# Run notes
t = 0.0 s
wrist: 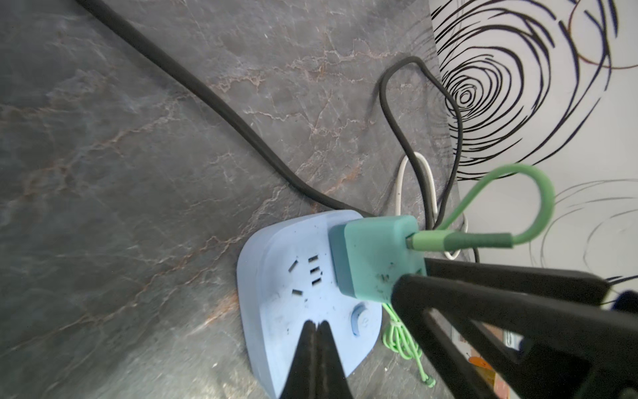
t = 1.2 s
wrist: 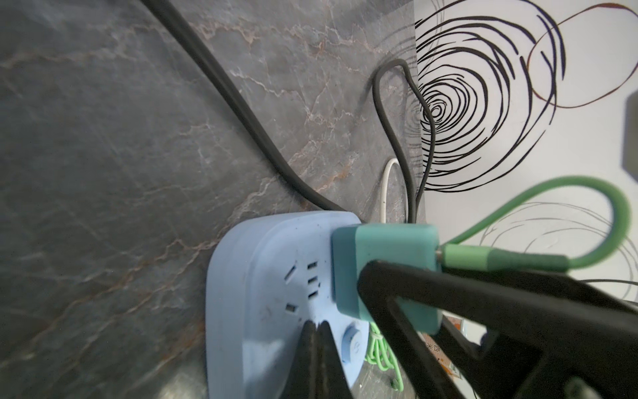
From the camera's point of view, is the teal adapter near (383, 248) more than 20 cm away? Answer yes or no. No
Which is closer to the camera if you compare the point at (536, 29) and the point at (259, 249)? The point at (259, 249)
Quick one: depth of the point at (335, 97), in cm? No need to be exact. 18 cm
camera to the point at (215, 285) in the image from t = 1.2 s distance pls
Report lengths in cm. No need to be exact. 9 cm
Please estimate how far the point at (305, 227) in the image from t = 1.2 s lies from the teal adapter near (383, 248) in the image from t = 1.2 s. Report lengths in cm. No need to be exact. 3 cm
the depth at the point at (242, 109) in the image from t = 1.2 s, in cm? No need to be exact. 10 cm
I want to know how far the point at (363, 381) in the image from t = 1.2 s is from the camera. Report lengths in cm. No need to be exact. 21 cm
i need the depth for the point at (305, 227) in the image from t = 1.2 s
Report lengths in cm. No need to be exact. 10 cm
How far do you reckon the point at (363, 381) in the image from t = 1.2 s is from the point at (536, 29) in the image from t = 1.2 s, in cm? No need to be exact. 52 cm
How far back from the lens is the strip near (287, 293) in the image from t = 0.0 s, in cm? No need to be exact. 12 cm
